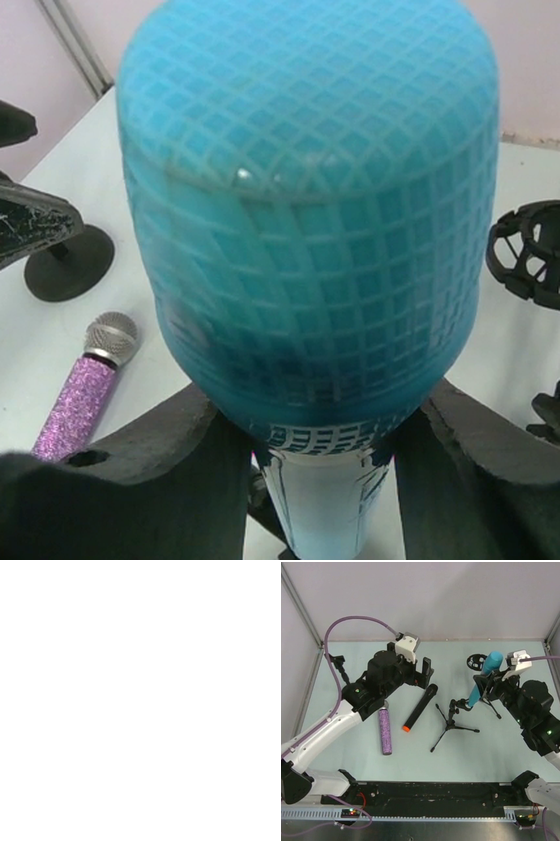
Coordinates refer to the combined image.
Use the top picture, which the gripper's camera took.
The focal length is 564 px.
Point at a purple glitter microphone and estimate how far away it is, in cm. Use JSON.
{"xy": [80, 395], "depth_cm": 52.2}
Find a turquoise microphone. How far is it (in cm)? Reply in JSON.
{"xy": [308, 206], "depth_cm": 5.5}
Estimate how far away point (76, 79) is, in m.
0.91
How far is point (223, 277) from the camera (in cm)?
6.3
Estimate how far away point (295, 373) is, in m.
0.07
